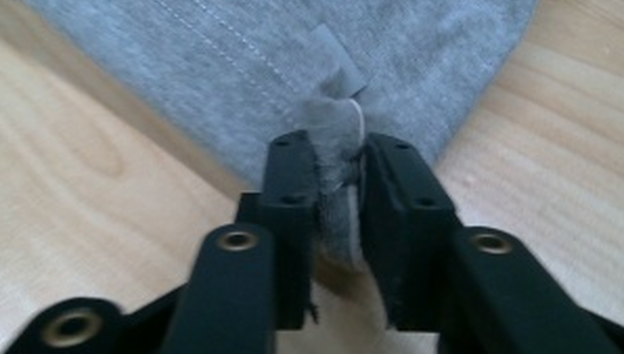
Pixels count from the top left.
Q: I'm checking: point x=271, y=49 further than 20 centimeters from the camera?
A: No.
Q: From where this photo was taken, how far away is point x=216, y=189 (cm)?
A: That's 11.3 centimeters.
Q: How far is point x=256, y=271 from where the picture was taken (cm)?
A: I'd estimate 6.2 centimeters.
Q: How far from the camera would you say point x=622, y=202 is (cm)?
A: Estimated at 11.9 centimeters.
Q: i need the depth for point x=258, y=51
I need it in cm.
A: Somewhere near 10.7 centimeters.
Q: What's the camera depth reading for point x=583, y=164 (cm)?
A: It's about 12.4 centimeters away.
Q: Tell me the distance from the viewpoint to point x=220, y=30. I need it in cm.
A: It's roughly 11.9 centimeters from the lens.
